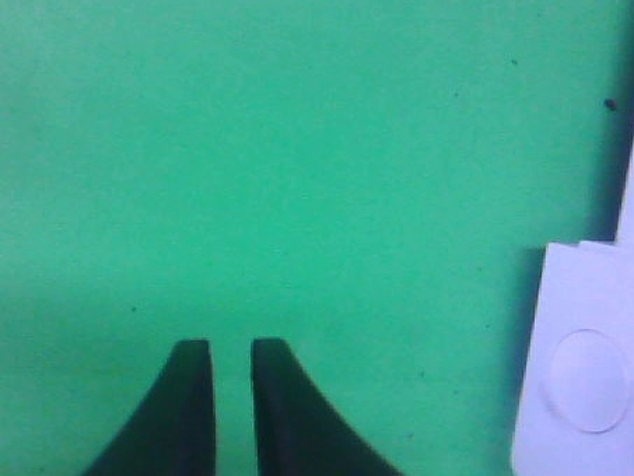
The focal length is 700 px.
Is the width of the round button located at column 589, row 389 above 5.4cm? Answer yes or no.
No.

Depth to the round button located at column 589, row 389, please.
Roughly 23.2cm.

